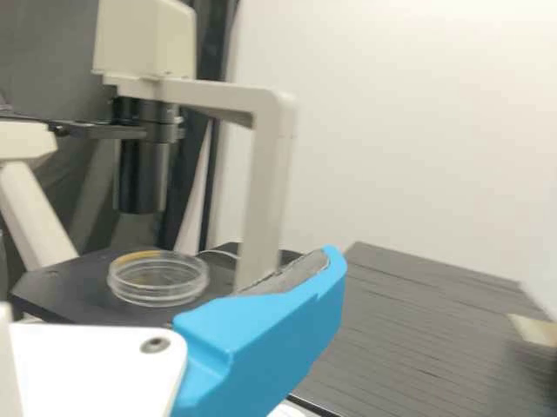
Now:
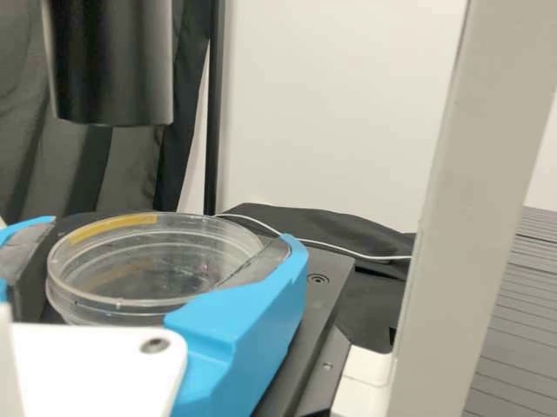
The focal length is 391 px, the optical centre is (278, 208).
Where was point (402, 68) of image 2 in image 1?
[346, 188]
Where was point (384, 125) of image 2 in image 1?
[335, 228]
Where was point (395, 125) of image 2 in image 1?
[343, 229]
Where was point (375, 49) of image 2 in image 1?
[327, 174]
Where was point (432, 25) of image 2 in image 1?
[365, 161]
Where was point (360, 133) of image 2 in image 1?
[318, 233]
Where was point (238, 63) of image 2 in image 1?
[230, 176]
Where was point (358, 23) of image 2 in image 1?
[315, 156]
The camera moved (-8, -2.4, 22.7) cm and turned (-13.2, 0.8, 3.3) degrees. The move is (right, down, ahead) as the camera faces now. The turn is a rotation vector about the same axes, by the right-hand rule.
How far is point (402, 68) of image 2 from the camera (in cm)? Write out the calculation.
Match in image 1: (346, 188)
Lens distortion: small
Corrected for the turn = (346, 188) rotated by (13.2, -0.8, -3.3) degrees = (339, 91)
Parallax in x = 339 − 402 = -63 px
Pixels from centre = 339 − 278 = 61 px
Depth = (focal length × move right − pixels from centre × move ahead) ÷ parallax = (391 × (-8) − 61 × 22.7) ÷ (-63) = (-3128 − 1384.7) ÷ (-63) = -4512.7 ÷ (-63) = 71.6 cm
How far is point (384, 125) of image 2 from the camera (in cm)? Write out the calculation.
Match in image 1: (335, 228)
Lens distortion: small
Corrected for the turn = (335, 228) rotated by (13.2, -0.8, -3.3) degrees = (329, 134)
Parallax in x = 329 − 384 = -55 px
Pixels from centre = 329 − 278 = 51 px
Depth = (focal length × move right − pixels from centre × move ahead) ÷ parallax = (391 × (-8) − 51 × 22.7) ÷ (-55) = (-3128 − 1157.7) ÷ (-55) = -4285.7 ÷ (-55) = 77.9 cm
